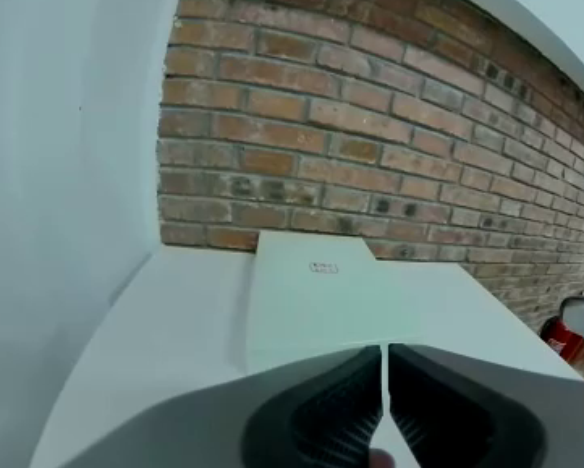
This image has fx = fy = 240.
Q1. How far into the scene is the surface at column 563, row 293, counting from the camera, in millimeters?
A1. 749 millimeters

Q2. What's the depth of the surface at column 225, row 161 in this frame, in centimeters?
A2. 51 centimeters

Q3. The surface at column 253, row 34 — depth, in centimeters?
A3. 41 centimeters

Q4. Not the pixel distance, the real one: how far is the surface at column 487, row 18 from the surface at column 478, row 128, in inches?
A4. 12 inches

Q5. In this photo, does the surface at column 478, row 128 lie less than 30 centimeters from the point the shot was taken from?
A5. No

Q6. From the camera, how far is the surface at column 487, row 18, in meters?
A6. 0.35 meters

